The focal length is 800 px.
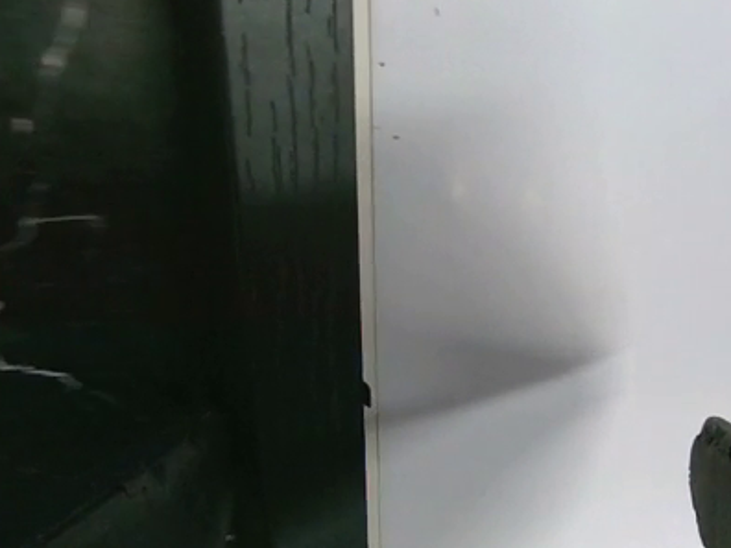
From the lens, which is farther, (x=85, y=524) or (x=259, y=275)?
(x=259, y=275)

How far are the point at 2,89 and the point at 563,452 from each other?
0.434 ft

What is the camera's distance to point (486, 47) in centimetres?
13.9

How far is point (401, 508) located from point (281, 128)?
0.087 metres

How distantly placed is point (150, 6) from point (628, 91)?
8.6 cm

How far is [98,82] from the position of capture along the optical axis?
125 mm

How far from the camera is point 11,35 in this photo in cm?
11.9

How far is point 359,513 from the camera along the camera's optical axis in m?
0.164

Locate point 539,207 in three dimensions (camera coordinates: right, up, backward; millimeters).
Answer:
(34, 13, -154)

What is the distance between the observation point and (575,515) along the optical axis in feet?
0.625

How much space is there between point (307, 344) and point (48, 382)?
0.141ft

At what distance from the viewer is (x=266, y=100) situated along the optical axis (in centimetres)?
12.8

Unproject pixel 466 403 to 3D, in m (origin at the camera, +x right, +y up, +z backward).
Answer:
(0.021, -0.027, -0.166)

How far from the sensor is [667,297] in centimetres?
17.4

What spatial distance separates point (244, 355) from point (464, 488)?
0.207ft

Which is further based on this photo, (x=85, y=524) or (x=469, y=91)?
(x=469, y=91)

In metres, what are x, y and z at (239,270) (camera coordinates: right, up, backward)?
(-0.020, 0.000, -0.137)

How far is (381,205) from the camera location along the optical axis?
14.3 cm

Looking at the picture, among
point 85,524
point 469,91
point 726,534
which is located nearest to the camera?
point 85,524

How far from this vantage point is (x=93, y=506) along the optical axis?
0.099 metres

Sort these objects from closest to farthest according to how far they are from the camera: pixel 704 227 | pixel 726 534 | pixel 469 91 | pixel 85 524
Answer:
pixel 85 524 → pixel 726 534 → pixel 469 91 → pixel 704 227
